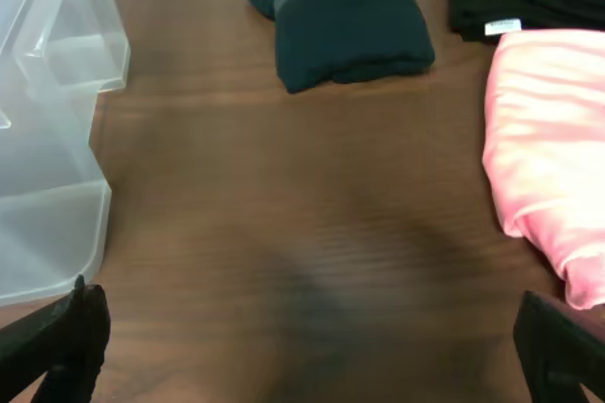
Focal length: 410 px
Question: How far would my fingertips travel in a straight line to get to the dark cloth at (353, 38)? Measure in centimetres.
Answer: 24.9 cm

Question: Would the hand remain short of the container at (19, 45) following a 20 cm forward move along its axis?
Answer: no

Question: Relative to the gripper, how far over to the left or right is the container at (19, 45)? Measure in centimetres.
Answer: left by 13.7 cm

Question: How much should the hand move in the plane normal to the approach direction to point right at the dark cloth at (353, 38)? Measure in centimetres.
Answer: right by 2.9 cm / up by 3.5 cm

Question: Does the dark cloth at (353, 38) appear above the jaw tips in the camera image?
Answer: yes

